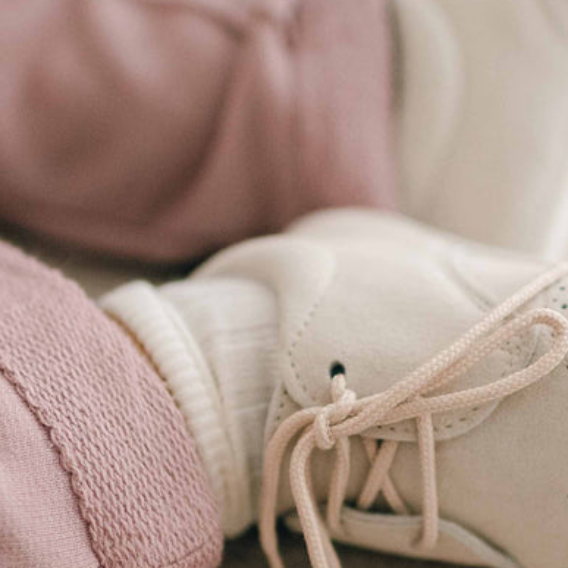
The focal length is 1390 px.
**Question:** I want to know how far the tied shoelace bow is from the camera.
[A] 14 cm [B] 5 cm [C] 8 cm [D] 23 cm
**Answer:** D

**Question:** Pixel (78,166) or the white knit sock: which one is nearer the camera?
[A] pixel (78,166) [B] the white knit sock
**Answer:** B

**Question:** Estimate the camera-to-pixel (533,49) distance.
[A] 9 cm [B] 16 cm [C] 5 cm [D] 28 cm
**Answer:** D

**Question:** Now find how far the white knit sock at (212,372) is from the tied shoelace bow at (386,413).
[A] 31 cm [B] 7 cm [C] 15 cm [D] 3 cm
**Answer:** D

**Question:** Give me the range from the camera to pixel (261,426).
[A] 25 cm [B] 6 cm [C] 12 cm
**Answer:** A

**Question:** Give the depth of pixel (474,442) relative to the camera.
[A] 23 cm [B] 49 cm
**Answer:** A

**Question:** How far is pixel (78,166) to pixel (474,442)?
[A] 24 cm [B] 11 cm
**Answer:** B

